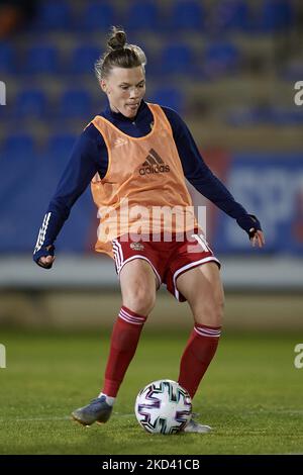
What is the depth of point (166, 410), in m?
5.62
